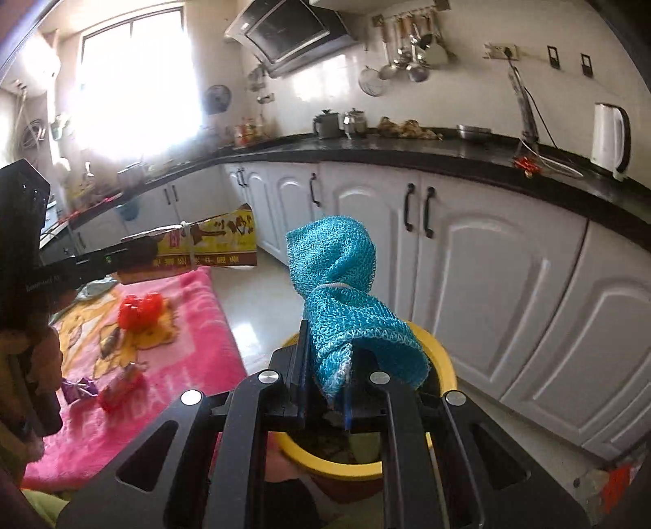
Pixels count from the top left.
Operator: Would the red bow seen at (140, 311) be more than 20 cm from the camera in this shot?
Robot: Yes
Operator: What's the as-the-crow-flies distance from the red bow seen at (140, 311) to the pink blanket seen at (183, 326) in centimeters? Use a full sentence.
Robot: Between the red bow seen at (140, 311) and the pink blanket seen at (183, 326), the distance is 9.1 cm.
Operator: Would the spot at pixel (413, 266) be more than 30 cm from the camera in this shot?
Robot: Yes
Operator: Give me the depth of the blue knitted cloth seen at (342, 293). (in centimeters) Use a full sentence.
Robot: The distance from the camera to the blue knitted cloth seen at (342, 293) is 13.2 cm.
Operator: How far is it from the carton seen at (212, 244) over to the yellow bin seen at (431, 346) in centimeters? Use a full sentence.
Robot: The actual distance between the carton seen at (212, 244) and the yellow bin seen at (431, 346) is close to 32.5 cm.
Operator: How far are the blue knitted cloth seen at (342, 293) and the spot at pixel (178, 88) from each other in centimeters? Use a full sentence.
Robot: Taking depth into account, the blue knitted cloth seen at (342, 293) and the spot at pixel (178, 88) are 255.0 cm apart.
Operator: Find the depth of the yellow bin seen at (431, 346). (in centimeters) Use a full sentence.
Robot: Relative to the camera, the yellow bin seen at (431, 346) sits at a depth of 33.7 cm.
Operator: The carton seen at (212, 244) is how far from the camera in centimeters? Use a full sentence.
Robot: The carton seen at (212, 244) is at a depth of 18.4 cm.
